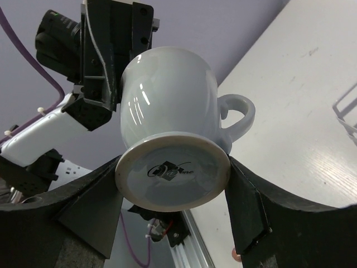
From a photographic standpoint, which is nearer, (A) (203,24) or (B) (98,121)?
(B) (98,121)

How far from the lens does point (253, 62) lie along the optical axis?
72.3 centimetres

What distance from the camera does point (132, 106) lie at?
0.136 m

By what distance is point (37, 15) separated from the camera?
1.924 feet

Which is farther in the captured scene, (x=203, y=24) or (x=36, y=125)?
(x=203, y=24)

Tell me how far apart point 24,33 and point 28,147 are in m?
0.392

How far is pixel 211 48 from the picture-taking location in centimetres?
77.7

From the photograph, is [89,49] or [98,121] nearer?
[89,49]

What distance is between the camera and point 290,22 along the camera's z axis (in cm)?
67.8

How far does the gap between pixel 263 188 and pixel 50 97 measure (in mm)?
758

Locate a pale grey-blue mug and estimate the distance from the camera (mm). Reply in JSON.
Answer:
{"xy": [168, 106], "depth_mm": 125}

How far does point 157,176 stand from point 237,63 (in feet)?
2.618

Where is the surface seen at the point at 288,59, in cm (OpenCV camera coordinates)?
(29.5, -20.5, 60.8)

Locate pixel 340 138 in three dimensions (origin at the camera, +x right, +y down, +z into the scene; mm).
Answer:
(296, 10, 408)

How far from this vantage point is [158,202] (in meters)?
0.132

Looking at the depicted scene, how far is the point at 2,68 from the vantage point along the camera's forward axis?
614 mm

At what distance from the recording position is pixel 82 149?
80.2cm

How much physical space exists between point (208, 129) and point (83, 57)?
17.6 cm
